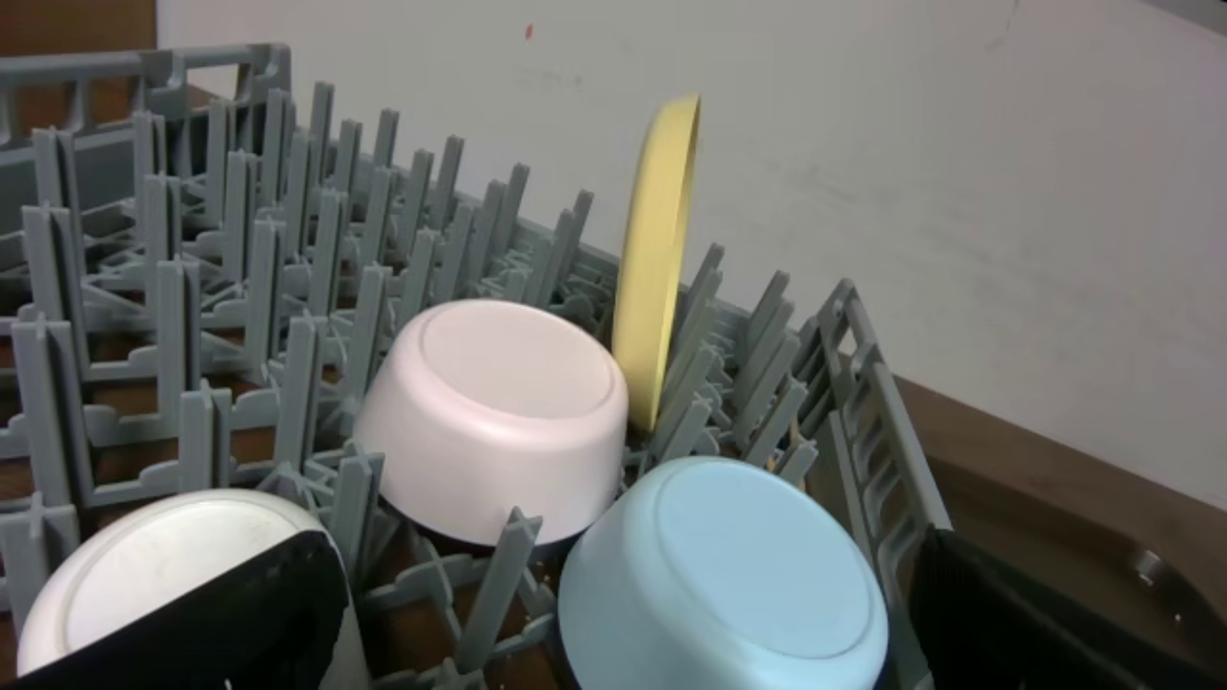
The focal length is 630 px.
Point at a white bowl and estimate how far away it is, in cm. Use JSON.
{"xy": [491, 418], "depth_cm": 22.3}
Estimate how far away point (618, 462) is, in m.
0.263
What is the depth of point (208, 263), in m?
0.365
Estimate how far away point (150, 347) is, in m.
0.292
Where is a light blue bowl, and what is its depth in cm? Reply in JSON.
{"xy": [721, 595], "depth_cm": 19.0}
